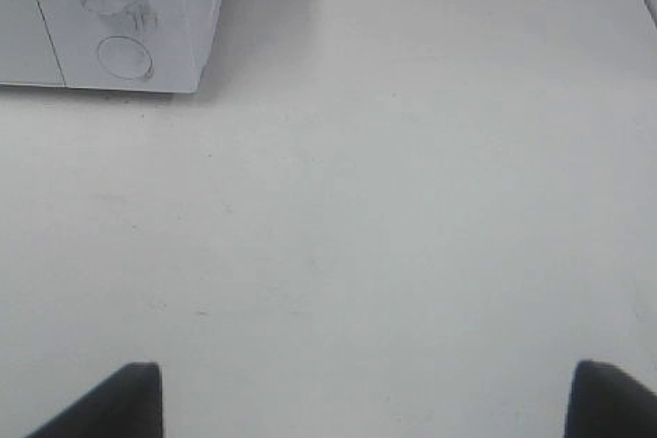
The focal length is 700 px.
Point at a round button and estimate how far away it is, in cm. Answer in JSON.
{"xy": [123, 55], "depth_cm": 48.1}
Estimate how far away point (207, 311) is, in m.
0.41
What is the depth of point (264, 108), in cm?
52.8
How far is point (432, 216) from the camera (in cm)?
47.2
